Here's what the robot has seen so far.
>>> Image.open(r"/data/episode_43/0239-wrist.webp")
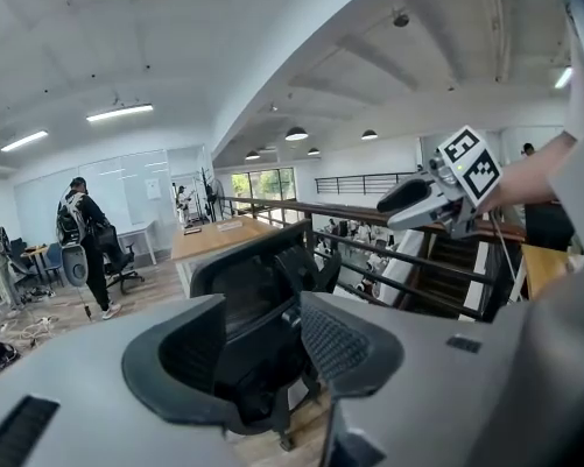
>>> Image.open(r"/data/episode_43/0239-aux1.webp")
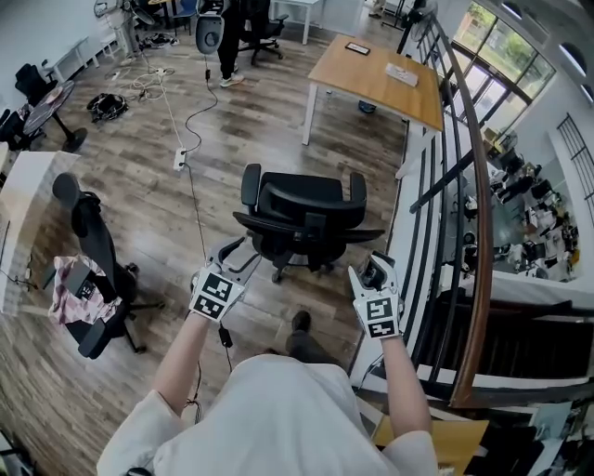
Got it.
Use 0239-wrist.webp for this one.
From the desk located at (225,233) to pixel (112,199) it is 11 feet.
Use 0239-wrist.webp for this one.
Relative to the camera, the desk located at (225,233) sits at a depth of 6 feet.
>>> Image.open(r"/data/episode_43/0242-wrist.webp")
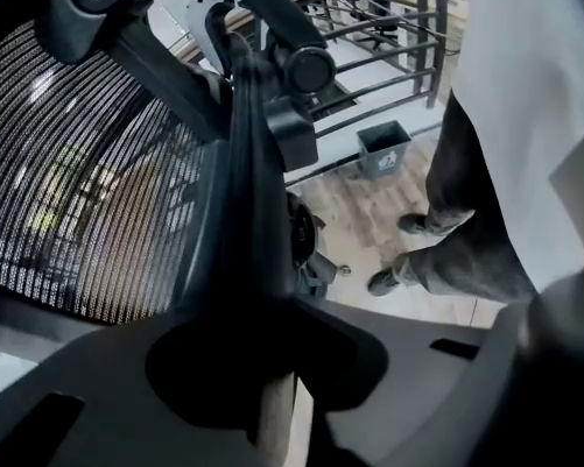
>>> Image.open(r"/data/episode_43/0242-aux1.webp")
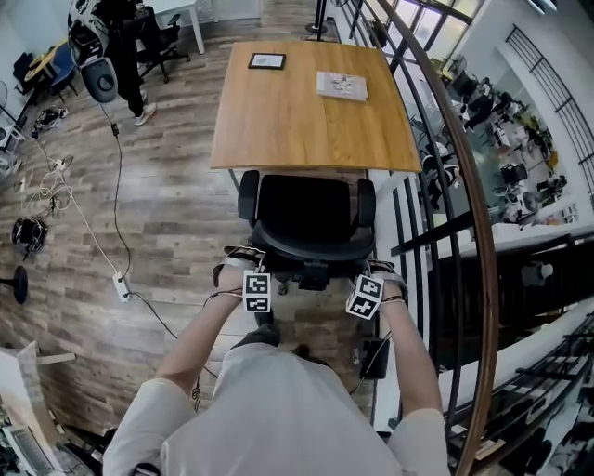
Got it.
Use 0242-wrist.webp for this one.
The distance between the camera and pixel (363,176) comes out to 4 feet.
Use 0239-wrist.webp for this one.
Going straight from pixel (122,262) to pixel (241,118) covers 9 feet.
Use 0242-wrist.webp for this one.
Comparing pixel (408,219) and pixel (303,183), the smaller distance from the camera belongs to pixel (408,219).
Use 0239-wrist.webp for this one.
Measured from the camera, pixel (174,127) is 10 feet away.
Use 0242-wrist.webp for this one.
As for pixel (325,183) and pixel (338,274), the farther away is pixel (325,183).
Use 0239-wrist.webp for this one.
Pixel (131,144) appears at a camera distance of 9 feet.
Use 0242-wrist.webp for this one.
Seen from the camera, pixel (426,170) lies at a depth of 3 feet.
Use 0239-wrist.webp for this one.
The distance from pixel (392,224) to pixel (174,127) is 16 feet.
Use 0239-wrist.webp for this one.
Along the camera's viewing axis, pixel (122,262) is 6 feet out.
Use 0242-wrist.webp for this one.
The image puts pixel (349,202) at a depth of 4 feet.
